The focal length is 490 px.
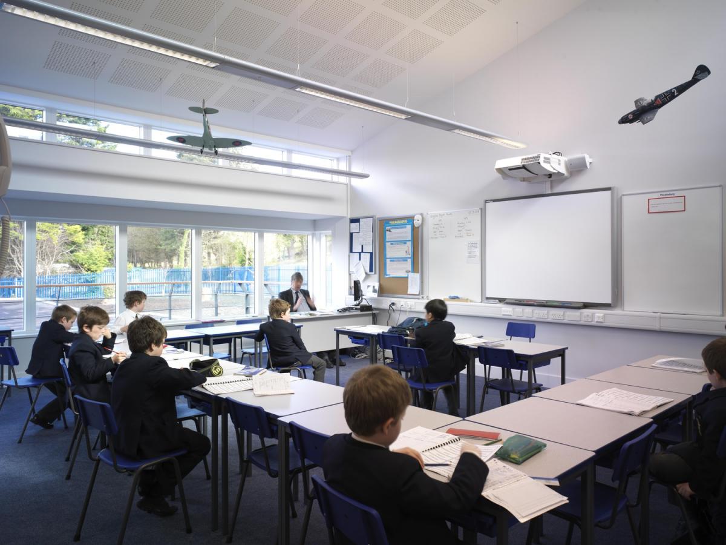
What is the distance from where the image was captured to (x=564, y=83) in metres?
5.86

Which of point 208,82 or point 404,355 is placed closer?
point 404,355

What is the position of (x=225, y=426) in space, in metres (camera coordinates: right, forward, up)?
(-0.73, 2.64, -0.82)

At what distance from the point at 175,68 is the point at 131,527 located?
196 inches

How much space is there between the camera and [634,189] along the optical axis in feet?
17.4

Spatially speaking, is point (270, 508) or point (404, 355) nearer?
point (270, 508)

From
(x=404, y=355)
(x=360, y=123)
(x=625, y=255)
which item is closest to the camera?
(x=404, y=355)

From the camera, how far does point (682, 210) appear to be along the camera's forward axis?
4953 mm

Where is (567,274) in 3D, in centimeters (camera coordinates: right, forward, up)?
(238, 576, -2)

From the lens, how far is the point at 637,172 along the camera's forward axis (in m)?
5.27

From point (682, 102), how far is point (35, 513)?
250 inches

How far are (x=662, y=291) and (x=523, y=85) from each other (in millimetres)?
3012

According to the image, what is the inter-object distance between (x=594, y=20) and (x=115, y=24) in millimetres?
5026

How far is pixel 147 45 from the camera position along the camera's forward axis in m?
3.47

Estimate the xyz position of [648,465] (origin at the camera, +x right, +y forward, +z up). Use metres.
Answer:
(1.27, 2.19, -0.86)

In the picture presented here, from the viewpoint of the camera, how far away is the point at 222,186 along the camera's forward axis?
23.2ft

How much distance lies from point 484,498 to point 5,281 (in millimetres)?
6895

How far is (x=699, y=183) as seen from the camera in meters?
4.88

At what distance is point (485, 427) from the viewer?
2.15 m

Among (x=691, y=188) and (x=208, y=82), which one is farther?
(x=208, y=82)

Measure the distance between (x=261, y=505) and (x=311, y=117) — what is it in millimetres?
5831

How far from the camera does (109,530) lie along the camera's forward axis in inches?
105

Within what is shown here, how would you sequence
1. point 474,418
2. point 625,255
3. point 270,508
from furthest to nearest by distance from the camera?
point 625,255, point 270,508, point 474,418
